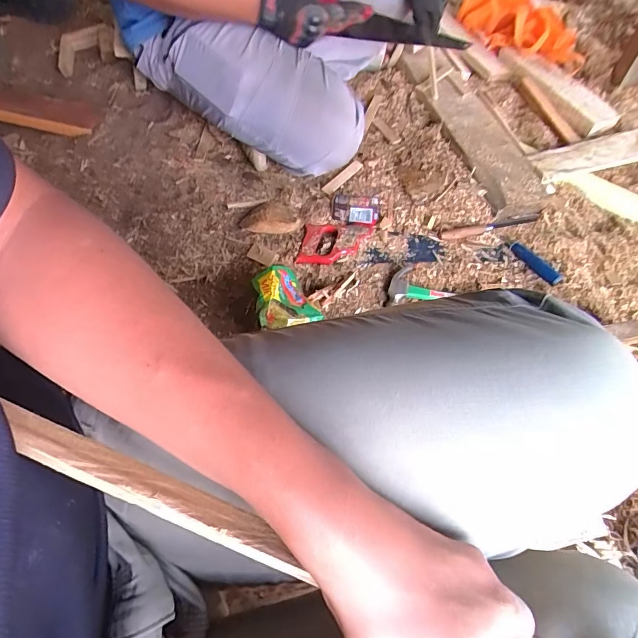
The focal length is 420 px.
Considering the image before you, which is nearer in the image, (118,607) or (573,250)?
(118,607)

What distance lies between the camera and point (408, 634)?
6.94 inches

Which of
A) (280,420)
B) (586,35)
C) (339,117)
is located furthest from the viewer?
(586,35)

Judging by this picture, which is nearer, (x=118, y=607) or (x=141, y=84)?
(x=118, y=607)

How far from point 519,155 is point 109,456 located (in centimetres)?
91.9

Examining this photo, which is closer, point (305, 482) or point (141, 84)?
point (305, 482)

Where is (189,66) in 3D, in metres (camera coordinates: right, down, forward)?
(-0.253, -0.492, 0.817)

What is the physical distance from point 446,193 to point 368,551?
77.2cm

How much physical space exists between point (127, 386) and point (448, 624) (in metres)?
0.183

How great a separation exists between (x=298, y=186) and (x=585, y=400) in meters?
0.756

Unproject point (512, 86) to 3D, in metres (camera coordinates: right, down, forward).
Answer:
(0.481, -0.577, 1.041)

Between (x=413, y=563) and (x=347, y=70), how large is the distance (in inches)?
40.75

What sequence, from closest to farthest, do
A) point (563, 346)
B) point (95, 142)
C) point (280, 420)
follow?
1. point (280, 420)
2. point (563, 346)
3. point (95, 142)

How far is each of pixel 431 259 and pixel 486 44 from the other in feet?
2.315

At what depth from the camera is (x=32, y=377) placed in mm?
278

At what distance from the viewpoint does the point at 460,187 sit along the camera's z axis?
83.0 centimetres

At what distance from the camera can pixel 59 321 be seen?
20.9cm

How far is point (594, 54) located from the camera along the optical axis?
3.375 feet

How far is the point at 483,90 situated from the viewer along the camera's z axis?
105.0 centimetres

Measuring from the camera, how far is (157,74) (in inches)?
34.01

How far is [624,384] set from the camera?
0.226 m

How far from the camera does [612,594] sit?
0.822 feet

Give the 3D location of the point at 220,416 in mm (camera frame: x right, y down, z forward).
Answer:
(-46, 46, 198)
